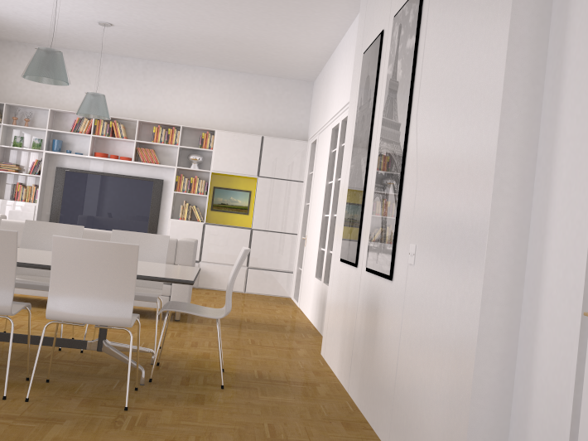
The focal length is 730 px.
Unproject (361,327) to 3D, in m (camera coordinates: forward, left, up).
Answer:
(5.02, -0.46, -0.72)

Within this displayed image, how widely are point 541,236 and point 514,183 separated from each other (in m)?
0.24

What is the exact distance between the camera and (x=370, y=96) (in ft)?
18.3

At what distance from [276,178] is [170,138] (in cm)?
177

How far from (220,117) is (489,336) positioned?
946cm

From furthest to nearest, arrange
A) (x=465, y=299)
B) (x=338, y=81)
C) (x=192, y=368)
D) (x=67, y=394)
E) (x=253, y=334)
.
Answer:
(x=338, y=81) > (x=253, y=334) > (x=192, y=368) > (x=67, y=394) > (x=465, y=299)

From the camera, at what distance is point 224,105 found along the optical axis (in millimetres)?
11841

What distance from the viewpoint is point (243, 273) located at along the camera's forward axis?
1149cm

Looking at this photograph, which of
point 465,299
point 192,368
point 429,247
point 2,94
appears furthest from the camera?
point 2,94

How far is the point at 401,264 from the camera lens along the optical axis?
411cm

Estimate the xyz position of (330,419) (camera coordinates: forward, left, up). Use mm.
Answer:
(4467, -223, -1193)

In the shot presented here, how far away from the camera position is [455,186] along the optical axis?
3271 mm

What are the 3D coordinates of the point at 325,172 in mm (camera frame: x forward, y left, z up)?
(9214, -391, 600)

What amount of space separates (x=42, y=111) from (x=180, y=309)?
763cm

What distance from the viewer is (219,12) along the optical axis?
8.52 meters

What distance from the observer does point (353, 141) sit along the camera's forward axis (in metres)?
6.16

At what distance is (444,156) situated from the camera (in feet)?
11.5

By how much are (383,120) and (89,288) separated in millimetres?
2205

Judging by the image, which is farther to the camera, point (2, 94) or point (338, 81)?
point (2, 94)

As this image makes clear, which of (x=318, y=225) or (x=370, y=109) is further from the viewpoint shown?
(x=318, y=225)

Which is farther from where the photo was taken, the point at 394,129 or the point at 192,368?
the point at 192,368

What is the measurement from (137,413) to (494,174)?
7.98 ft

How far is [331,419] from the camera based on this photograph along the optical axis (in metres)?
4.45
